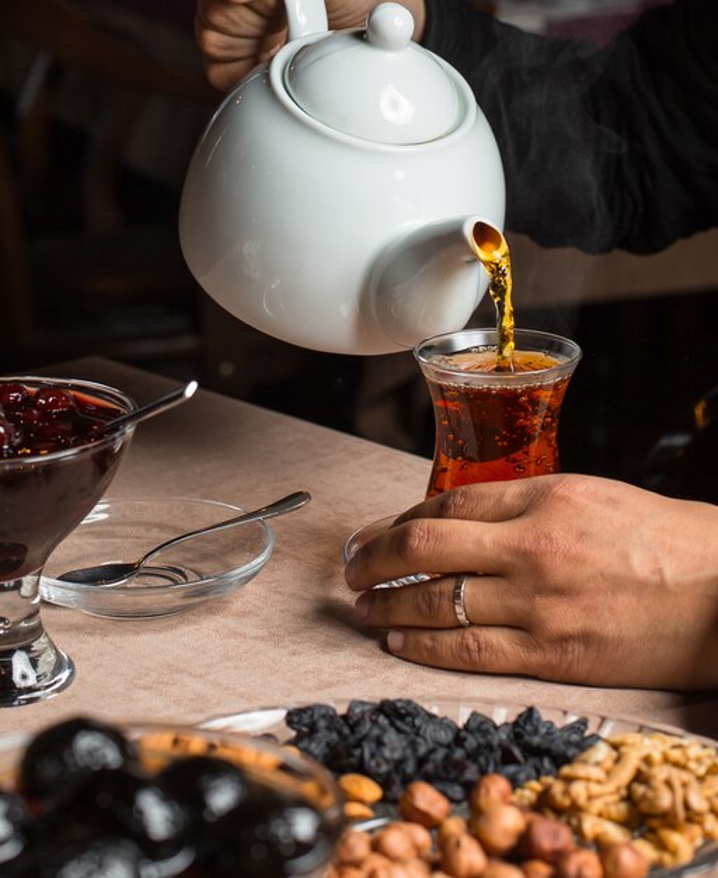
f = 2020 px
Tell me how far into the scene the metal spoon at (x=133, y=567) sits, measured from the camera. 87.8 centimetres
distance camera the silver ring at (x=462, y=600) 80.1 centimetres
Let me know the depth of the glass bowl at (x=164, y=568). 89.0 centimetres
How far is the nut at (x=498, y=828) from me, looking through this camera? 65.0 centimetres
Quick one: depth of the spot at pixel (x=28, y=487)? 74.1 centimetres
